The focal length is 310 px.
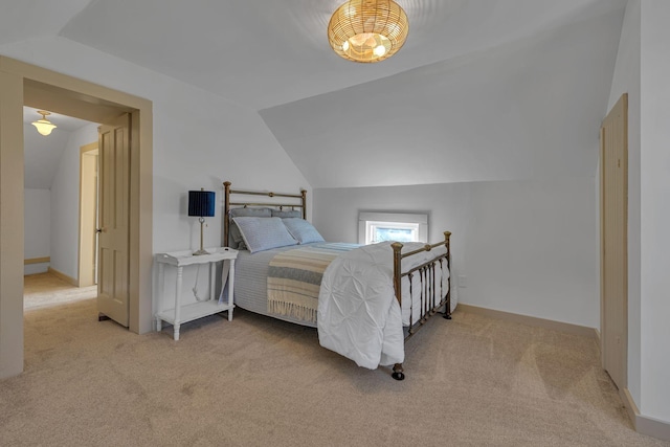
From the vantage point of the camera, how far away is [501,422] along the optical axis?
1632 millimetres

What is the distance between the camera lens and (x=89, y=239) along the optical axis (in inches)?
172

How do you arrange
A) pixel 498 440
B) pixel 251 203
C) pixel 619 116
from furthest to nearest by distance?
pixel 251 203 → pixel 619 116 → pixel 498 440

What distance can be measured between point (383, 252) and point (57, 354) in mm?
2604

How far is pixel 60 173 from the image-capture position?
4.87 meters

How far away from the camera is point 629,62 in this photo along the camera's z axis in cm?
175

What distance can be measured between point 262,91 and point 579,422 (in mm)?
3492

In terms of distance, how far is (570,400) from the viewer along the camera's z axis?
6.00 feet

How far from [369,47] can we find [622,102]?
1509mm

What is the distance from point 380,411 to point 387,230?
254 centimetres

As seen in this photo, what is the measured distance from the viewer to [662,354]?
1.53 m

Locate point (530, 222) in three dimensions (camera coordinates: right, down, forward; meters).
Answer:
(1.96, -0.01, 3.09)

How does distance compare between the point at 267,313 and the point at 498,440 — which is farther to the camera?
the point at 267,313

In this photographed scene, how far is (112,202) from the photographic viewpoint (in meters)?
3.02

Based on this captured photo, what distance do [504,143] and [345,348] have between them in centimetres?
239

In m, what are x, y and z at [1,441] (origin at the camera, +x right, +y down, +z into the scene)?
(-1.58, 1.03, 1.46)

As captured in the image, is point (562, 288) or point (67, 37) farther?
point (562, 288)

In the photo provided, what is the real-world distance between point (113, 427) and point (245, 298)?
147 cm

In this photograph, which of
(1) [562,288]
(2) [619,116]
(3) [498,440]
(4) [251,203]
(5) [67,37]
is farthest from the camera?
(4) [251,203]

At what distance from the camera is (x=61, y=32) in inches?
85.3

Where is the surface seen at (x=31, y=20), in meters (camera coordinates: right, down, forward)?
(-1.81, -1.21, 1.84)

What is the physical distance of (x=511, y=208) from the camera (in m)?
3.19

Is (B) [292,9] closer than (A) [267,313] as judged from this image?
Yes
